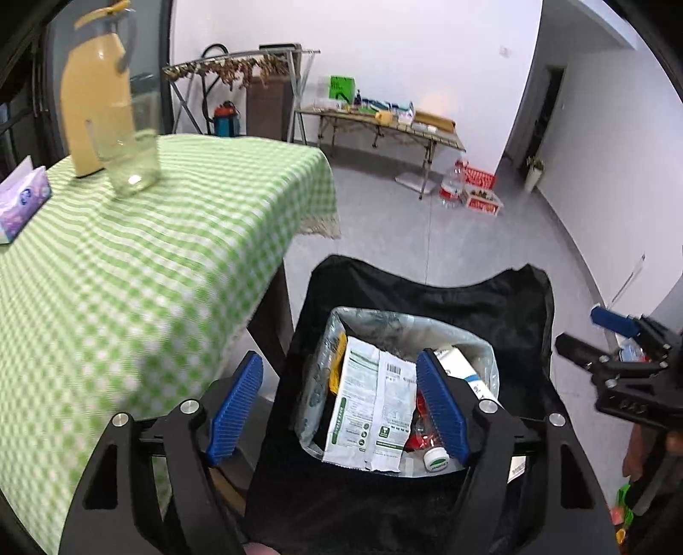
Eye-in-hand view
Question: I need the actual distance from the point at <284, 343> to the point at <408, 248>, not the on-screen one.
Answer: 101.9cm

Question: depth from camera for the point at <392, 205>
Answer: 162.7cm

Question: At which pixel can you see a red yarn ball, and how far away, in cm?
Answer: I don't see the red yarn ball anywhere in the frame.

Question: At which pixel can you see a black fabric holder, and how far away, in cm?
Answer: <427, 290>, 51.5cm

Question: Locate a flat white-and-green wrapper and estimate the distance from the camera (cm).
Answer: <371, 410>, 29.8cm

